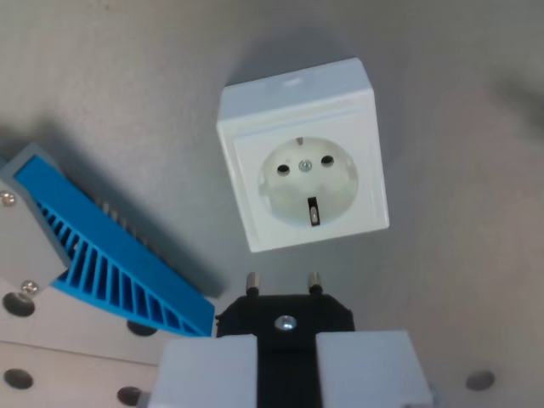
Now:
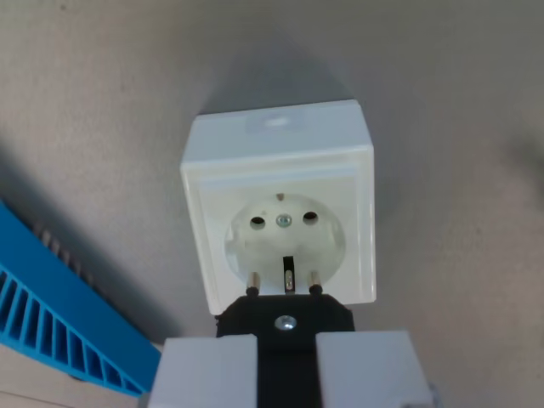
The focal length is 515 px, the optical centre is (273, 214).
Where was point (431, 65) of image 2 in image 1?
[420, 21]
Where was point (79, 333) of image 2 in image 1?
[142, 283]
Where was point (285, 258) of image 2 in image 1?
[309, 199]
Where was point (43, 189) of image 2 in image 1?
[100, 165]
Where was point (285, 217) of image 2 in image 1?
[306, 162]
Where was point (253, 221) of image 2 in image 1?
[279, 169]
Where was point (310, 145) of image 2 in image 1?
[321, 95]
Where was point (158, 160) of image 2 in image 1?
[194, 129]
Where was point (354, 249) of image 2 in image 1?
[366, 180]
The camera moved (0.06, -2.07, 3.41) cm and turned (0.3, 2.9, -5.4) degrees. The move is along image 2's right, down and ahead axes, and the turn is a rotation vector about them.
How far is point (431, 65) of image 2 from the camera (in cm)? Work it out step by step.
Same point in image 1: (420, 21)
Lens distortion: small
Without the rotation = (420, 21) rotated by (-0.3, -2.9, 5.4) degrees = (409, 40)
Disparity in y = 40 − 65 = -25 px
Pixels from centre = 40 − 214 = -174 px
Depth = (focal length × move down − pixels from centre × move ahead) / disparity = (515 × (-2.07) − (-174) × 3.41) / (-25) = (-1066.05 − (-593.34)) / (-25) = -472.71 / (-25) = 18.9 cm
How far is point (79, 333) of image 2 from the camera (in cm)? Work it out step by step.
Same point in image 1: (142, 283)
Lens distortion: small
Without the rotation = (142, 283) rotated by (-0.3, -2.9, 5.4) degrees = (108, 273)
Disparity in y = 273 − 333 = -60 px
Pixels from centre = 273 − 214 = 59 px
Depth = (focal length × move down − pixels from centre × move ahead) / disparity = (515 × (-2.07) − 59 × 3.41) / (-60) = (-1066.05 − 201.19) / (-60) = -1267.24 / (-60) = 21.1 cm
